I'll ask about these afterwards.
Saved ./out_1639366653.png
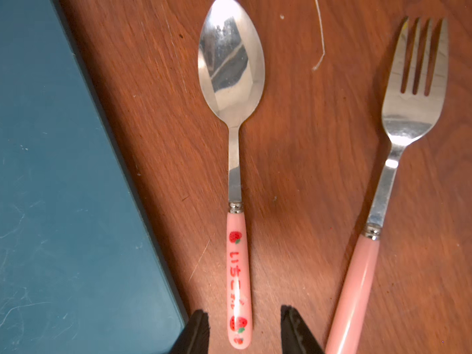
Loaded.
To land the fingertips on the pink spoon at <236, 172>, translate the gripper 0.7 centimetres to the left, 4.4 centimetres up and 5.3 centimetres forward.
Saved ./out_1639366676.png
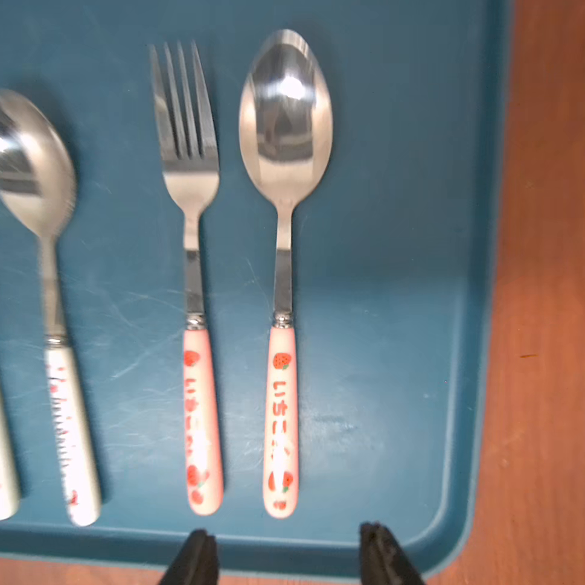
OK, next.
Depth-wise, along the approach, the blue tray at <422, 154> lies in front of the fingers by 11.2 centimetres.
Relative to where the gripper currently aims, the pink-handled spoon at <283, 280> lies 0.6 centimetres to the left and 2.6 centimetres up.
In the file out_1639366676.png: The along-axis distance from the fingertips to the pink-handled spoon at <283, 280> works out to 10.0 centimetres.
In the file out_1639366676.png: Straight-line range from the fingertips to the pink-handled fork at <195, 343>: 9.9 centimetres.
